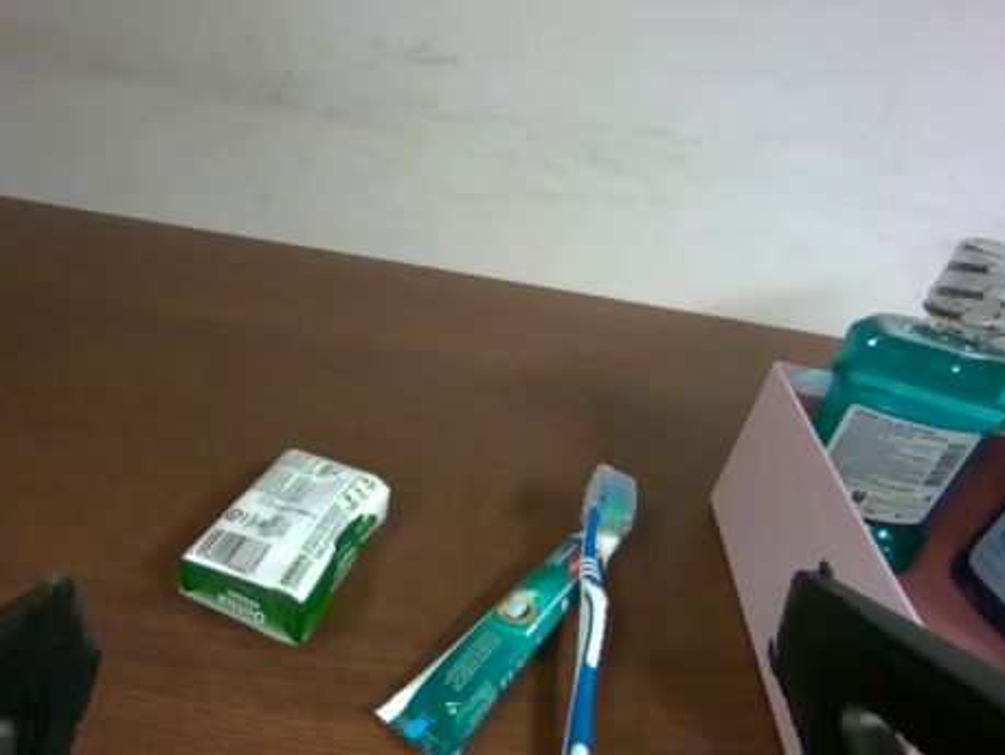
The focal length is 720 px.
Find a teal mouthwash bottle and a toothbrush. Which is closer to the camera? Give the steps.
Teal mouthwash bottle: pixel (933, 389), depth ≈ 30.7 cm
Toothbrush: pixel (611, 499), depth ≈ 34.3 cm
Depths: 30.7 < 34.3
Closer: teal mouthwash bottle
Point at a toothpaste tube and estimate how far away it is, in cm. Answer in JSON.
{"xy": [435, 710], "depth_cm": 25.7}
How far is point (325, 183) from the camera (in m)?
0.59
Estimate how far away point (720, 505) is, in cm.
39.0
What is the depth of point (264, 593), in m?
0.27
